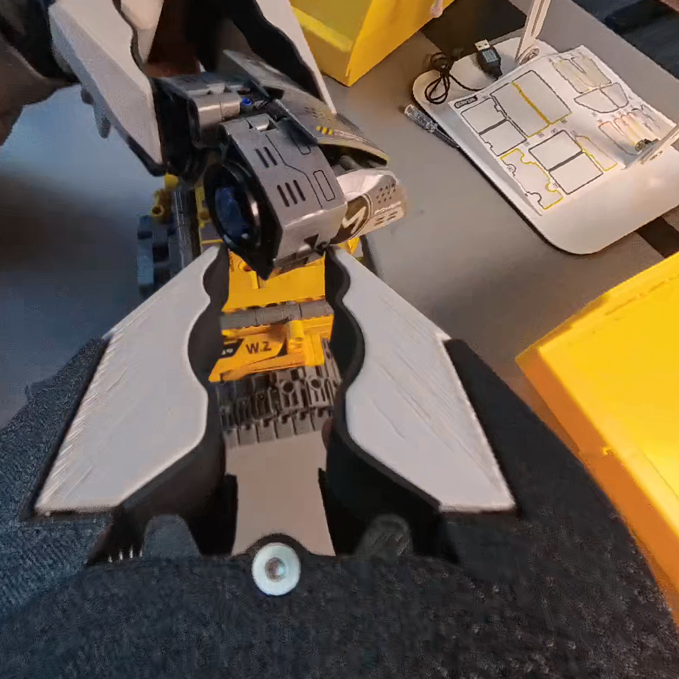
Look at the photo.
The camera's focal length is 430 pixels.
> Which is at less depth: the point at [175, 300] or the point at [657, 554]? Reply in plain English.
The nearer to the camera, of the point at [175, 300] and the point at [657, 554], is the point at [175, 300].
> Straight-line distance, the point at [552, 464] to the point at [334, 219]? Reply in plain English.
Taking depth into account, the point at [552, 464] and the point at [334, 219] are 3.4 inches apart.
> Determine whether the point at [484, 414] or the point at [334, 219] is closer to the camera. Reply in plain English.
In the depth comparison of the point at [484, 414] and the point at [334, 219], the closer one is the point at [484, 414].
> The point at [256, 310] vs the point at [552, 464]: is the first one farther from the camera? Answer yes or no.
yes
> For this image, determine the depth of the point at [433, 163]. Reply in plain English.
The camera depth at the point at [433, 163] is 14.8 inches.
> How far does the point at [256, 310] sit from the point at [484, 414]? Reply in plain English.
A straight line from the point at [484, 414] to the point at [256, 310] would be 4.2 inches long.
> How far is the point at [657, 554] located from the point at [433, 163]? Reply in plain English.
Straight-line distance, the point at [657, 554] to the point at [433, 163]: 11.9 inches.
